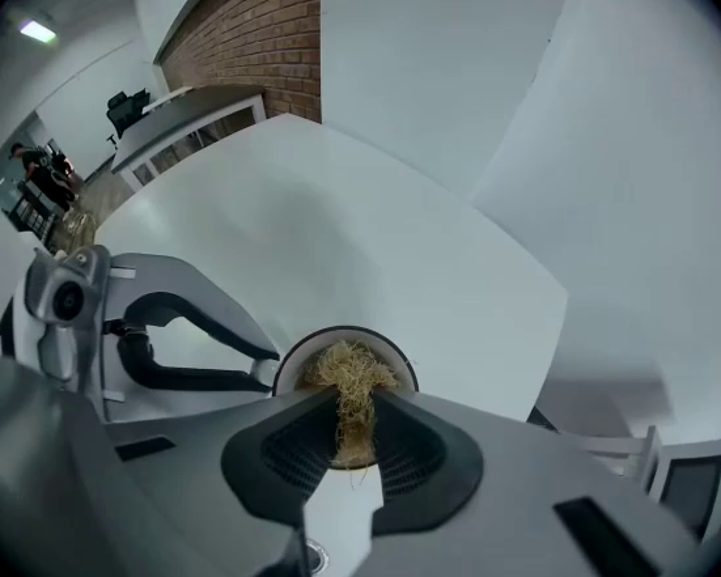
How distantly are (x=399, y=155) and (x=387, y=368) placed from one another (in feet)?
1.291

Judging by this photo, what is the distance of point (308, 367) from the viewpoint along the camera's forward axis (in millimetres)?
114

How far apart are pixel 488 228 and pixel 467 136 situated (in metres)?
0.150

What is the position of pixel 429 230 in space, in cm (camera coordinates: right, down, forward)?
(9.9, -8.2, 26.8)

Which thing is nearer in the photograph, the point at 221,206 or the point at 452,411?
the point at 452,411

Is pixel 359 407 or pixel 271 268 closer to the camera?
pixel 359 407

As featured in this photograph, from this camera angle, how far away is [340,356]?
4.50 inches

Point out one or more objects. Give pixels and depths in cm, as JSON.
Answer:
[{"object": "straw-coloured scrubber", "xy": [347, 374], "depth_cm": 10.8}]

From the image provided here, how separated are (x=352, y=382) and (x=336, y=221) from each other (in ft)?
0.718

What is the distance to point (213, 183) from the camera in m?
0.300

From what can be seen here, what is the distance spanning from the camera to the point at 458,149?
0.264 meters

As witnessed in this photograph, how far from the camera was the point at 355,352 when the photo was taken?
0.378 feet

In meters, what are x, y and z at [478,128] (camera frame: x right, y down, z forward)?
(0.176, -0.238, 0.221)

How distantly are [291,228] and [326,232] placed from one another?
50 millimetres

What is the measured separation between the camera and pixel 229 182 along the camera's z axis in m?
0.301

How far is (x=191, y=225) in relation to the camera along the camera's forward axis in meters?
0.254

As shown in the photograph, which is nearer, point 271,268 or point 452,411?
point 452,411

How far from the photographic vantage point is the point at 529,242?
0.933 ft
